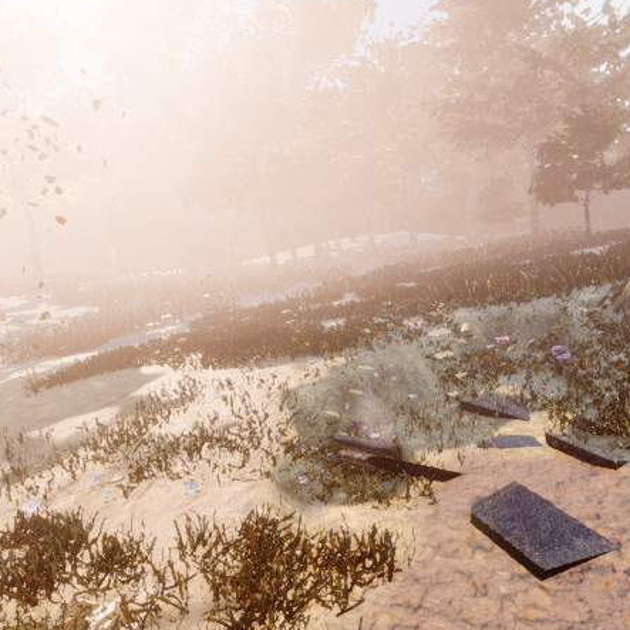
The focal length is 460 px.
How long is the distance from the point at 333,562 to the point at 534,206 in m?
49.3

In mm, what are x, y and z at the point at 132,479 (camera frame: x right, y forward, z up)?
(-3230, 7933, -2933)

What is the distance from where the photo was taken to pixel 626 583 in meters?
4.66

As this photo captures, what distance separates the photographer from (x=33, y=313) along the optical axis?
35.9m

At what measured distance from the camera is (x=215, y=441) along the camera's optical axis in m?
8.53

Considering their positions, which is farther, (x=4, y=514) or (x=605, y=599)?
(x=4, y=514)

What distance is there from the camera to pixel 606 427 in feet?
24.9

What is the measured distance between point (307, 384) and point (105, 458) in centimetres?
439

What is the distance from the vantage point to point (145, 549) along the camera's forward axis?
596cm

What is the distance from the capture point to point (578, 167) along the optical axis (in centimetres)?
3100

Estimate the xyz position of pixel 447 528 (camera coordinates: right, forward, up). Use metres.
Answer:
(1.74, 6.01, -2.83)

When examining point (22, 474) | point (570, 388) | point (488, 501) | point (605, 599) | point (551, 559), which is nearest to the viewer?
point (605, 599)

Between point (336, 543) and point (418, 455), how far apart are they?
2648mm

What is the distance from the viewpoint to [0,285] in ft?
147

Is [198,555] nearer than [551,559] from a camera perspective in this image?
No

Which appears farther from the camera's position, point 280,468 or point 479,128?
point 479,128

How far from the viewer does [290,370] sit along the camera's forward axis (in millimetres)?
11869

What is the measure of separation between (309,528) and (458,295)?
14.1 metres

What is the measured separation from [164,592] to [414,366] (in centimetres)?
754

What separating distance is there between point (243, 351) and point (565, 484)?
31.5 ft

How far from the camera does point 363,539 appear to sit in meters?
5.51

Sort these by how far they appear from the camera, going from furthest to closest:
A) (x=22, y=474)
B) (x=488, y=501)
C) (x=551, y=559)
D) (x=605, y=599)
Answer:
(x=22, y=474) > (x=488, y=501) > (x=551, y=559) > (x=605, y=599)

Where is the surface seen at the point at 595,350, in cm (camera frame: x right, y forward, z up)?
(696, 1147, -91)
